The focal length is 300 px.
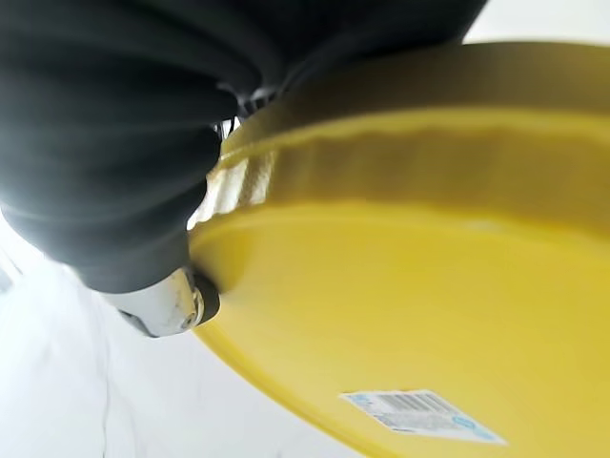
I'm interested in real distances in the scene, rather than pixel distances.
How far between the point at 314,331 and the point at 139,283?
66mm

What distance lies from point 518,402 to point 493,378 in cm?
1.6

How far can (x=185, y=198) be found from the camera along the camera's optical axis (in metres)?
0.07

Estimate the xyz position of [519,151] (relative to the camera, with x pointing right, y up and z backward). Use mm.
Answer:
(36, 15, -46)

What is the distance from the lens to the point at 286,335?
129 millimetres

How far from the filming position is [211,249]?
9.6cm

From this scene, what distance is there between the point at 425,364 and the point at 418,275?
4.8 cm

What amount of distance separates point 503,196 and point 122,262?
0.08m

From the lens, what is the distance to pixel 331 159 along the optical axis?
6.2cm

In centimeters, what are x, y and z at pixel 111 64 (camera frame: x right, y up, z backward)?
(-2.6, 2.7, -4.4)

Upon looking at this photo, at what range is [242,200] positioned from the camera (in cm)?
7.4

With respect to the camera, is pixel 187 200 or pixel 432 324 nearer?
pixel 187 200

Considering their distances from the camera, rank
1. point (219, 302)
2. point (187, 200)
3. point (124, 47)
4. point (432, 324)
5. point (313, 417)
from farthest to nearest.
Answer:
point (313, 417)
point (219, 302)
point (432, 324)
point (187, 200)
point (124, 47)

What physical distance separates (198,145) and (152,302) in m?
0.05

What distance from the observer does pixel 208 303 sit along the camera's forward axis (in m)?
0.11

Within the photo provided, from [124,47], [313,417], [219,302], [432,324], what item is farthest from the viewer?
[313,417]

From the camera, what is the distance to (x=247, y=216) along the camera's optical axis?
74 mm

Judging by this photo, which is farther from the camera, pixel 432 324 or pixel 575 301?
pixel 432 324

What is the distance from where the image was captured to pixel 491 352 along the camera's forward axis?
86 millimetres

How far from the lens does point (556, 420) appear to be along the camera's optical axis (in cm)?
9.8

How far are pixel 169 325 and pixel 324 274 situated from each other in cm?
5.4

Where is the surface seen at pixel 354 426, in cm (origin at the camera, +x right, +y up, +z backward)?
(3.8, -10.4, -17.6)
